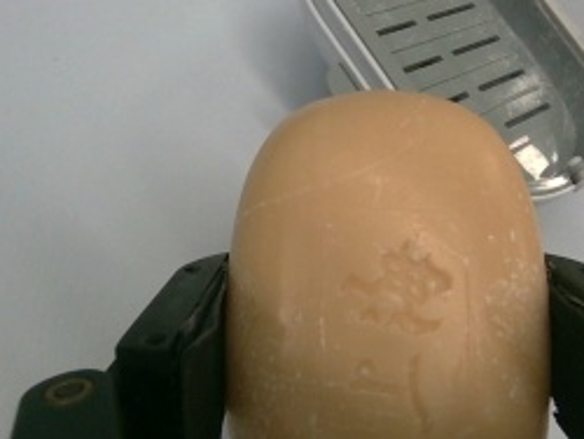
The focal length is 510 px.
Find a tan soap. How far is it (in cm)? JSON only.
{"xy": [386, 293], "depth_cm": 7.5}
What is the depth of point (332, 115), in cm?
8.9
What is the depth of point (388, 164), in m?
0.08
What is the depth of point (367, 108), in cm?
9.0
